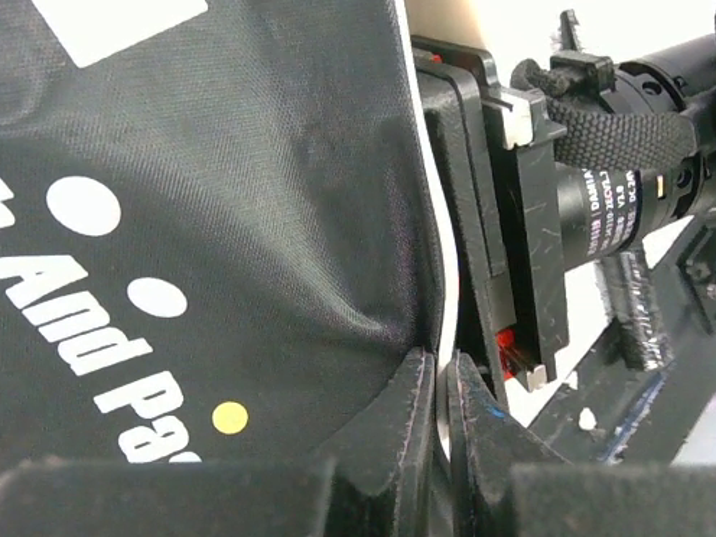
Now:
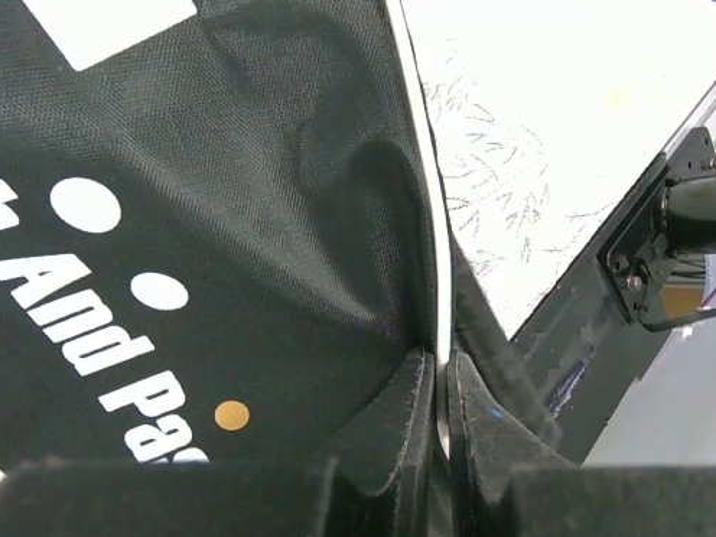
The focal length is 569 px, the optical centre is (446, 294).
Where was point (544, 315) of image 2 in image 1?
[622, 324]
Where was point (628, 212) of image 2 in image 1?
[709, 217]
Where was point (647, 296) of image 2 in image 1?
out of view
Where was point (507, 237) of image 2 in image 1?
hidden
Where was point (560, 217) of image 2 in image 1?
hidden
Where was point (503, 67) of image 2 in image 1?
hidden
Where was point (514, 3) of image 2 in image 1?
out of view
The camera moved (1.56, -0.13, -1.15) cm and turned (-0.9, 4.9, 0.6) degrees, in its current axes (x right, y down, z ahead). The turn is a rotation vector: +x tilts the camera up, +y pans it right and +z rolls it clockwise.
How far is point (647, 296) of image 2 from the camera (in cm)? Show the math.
Same point in image 1: out of view, so can't triangulate
Depth by eye ≈ 45.2 cm
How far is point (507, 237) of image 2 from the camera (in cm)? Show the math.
Same point in image 1: hidden, so can't triangulate
Depth by eye ≈ 35.1 cm
